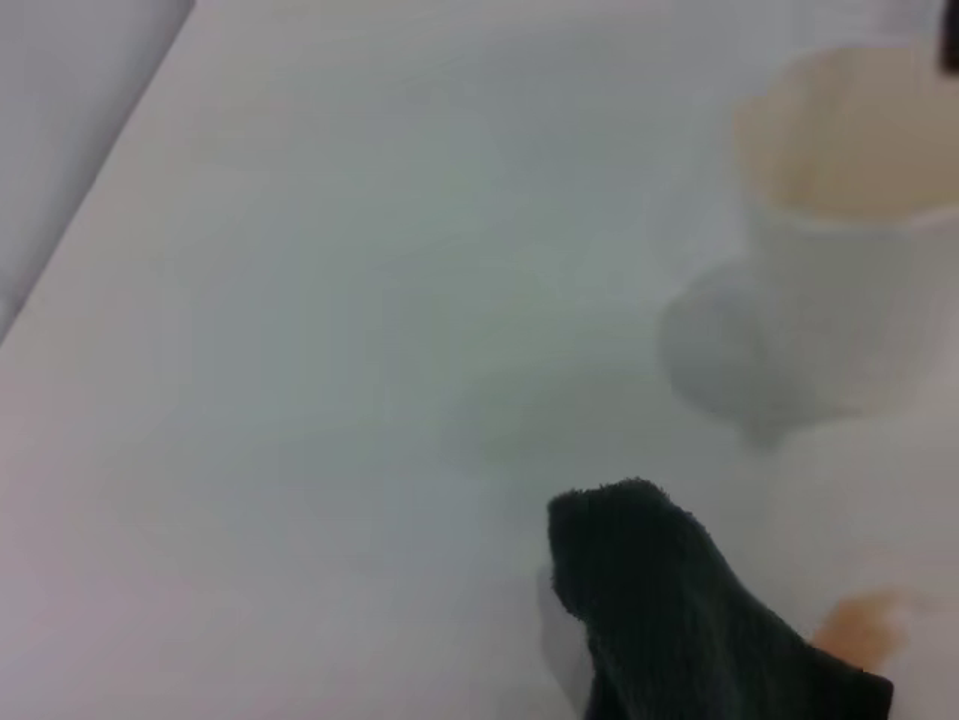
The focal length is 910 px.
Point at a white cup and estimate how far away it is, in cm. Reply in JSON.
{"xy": [839, 248], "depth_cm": 20.8}
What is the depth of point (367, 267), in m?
0.368
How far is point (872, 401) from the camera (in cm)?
26.0
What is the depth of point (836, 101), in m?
0.247
